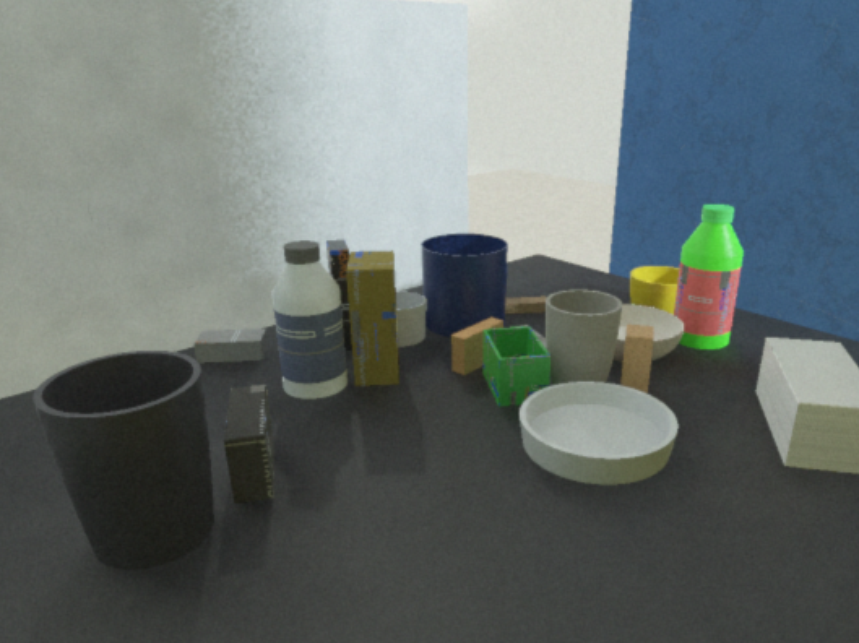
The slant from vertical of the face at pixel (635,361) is 0 deg.
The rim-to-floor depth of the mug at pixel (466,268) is 90 mm.
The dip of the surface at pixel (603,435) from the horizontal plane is 0 deg.
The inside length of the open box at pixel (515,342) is 65 mm.
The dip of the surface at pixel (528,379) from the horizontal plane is 90 deg.
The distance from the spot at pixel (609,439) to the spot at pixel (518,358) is 105 mm.
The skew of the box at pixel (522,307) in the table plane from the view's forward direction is 87 deg.
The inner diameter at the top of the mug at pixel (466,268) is 92 mm.
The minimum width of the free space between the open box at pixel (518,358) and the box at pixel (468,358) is 9 mm.
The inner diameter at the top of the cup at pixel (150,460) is 80 mm.
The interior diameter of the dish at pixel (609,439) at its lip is 113 mm.
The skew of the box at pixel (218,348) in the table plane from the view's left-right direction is 3 deg.
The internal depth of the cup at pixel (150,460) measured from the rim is 107 mm.
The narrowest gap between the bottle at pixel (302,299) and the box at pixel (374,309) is 8 mm.
